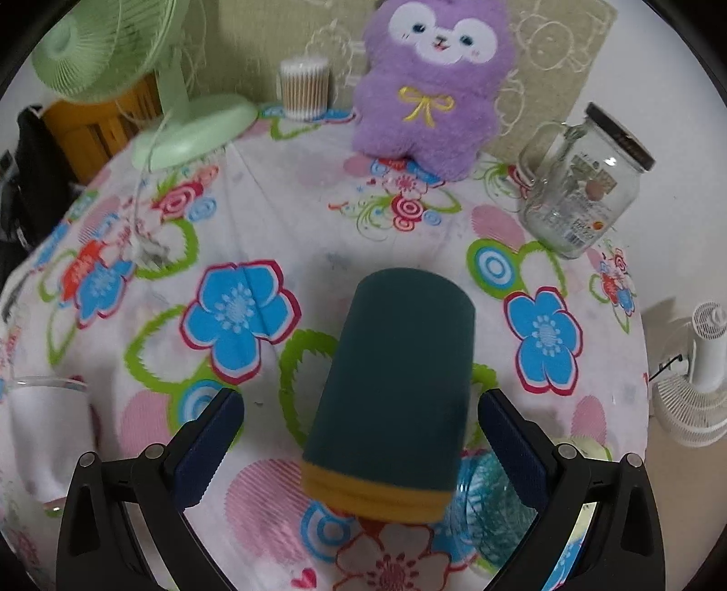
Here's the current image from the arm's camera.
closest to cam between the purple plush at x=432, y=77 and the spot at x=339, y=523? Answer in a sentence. That would be the spot at x=339, y=523.
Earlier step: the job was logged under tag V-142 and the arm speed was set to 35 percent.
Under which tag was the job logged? V-142
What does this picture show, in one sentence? A black two-fingered gripper reaches over a flower-patterned tablecloth towards a dark teal rounded object with an orange-yellow base, with a purple plush toy, a glass jar mug and a green fan behind it.
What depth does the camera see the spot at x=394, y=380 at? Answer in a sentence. Its depth is about 10.1 cm.
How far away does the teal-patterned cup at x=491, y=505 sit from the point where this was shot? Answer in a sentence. The depth is 12.0 cm.
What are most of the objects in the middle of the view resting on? A flower-patterned tablecloth
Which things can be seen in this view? Dark teal rounded object, purple plush toy, glass jar mug, green fan, white ribbed container, white cup, teal-patterned object, white fan-like device, gripper fingers
